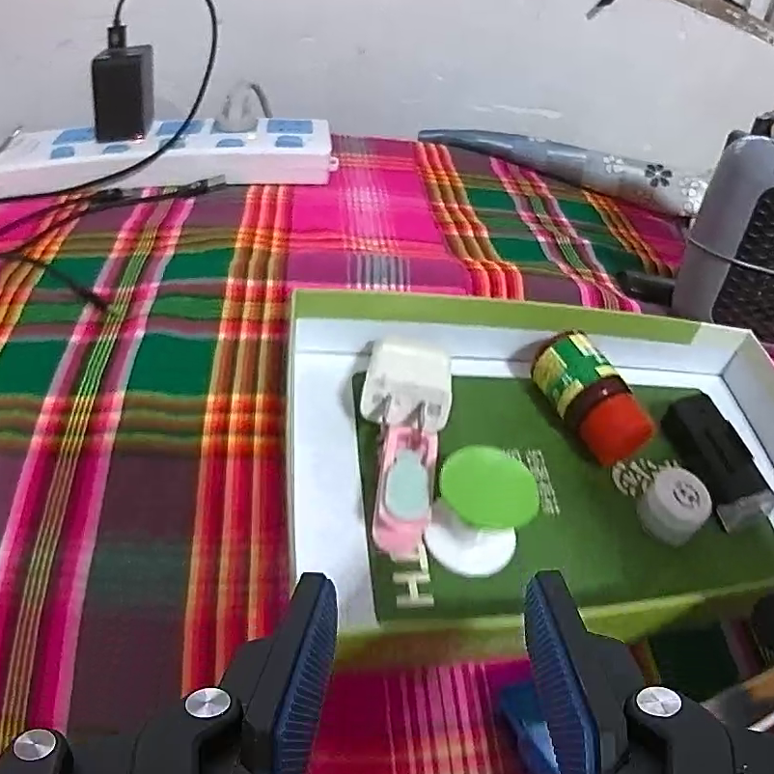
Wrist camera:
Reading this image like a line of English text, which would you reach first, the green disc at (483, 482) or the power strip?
the power strip
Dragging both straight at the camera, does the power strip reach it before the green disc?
no
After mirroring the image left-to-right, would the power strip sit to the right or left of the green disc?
right
